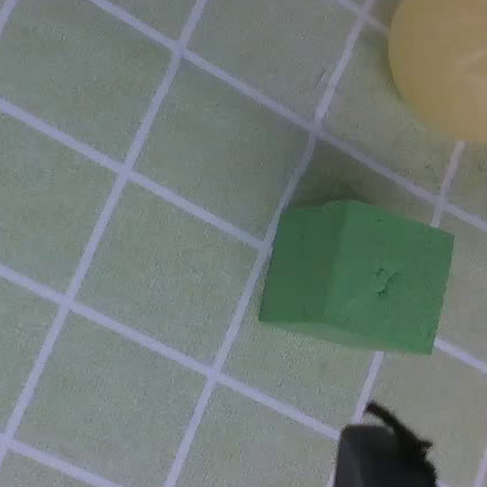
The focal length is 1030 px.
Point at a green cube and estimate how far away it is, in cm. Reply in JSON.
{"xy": [354, 279], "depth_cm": 26.7}
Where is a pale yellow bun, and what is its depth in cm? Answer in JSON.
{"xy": [482, 49], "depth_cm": 28.9}
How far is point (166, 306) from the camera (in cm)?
28.4
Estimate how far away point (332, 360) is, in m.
0.303
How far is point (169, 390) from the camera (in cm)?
28.3
